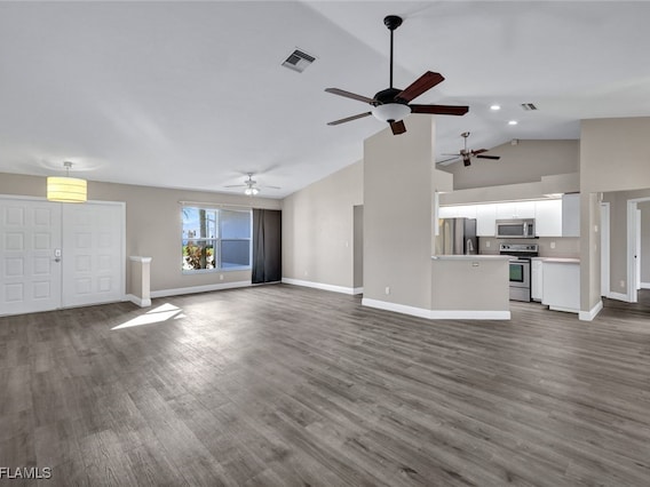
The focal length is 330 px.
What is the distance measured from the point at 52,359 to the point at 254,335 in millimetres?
2262

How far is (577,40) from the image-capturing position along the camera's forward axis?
2927 millimetres

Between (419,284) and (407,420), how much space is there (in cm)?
333

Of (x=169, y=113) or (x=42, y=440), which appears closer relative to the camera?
(x=42, y=440)

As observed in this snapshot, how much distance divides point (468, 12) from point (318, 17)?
136 cm

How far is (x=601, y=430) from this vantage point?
7.29ft

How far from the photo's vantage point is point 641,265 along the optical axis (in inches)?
316

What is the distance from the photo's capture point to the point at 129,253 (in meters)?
7.32

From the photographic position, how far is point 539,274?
634 centimetres

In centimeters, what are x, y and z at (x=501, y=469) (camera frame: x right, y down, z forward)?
(105, 134, 189)

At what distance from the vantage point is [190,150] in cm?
566

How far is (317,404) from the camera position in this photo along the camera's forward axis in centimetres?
270

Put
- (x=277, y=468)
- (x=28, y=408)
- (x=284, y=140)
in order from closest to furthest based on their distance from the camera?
(x=277, y=468) → (x=28, y=408) → (x=284, y=140)

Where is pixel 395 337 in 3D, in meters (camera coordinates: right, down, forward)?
(0.96, 1.28, 4.39)

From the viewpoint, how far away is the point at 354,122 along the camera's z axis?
562 cm

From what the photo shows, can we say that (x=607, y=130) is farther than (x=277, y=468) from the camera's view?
Yes

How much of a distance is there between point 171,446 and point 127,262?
20.0 ft

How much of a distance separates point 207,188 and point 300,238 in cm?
277

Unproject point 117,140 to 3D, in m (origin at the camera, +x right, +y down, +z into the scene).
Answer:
(-3.09, -1.55, 5.00)

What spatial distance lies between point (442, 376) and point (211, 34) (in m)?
3.99

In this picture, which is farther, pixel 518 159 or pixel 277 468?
pixel 518 159

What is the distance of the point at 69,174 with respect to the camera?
20.5 ft

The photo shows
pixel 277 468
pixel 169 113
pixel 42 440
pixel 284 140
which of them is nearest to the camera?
pixel 277 468
